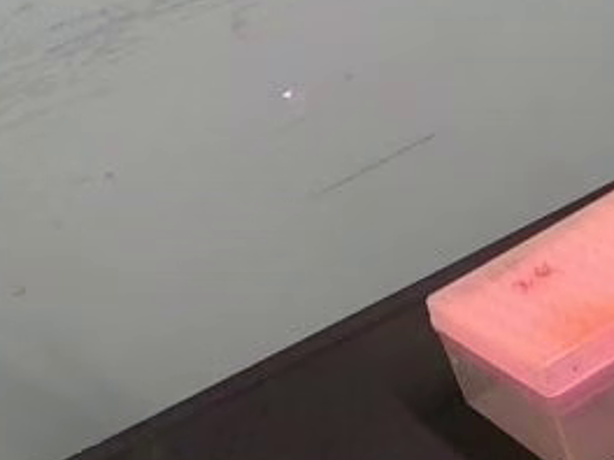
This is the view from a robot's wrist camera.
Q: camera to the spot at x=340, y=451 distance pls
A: 36.6cm
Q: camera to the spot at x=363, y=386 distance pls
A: 39.9cm
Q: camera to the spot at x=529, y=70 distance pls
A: 75.9cm
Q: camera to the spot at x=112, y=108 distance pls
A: 65.1cm
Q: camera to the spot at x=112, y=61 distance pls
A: 64.0cm
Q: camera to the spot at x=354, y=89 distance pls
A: 71.0cm
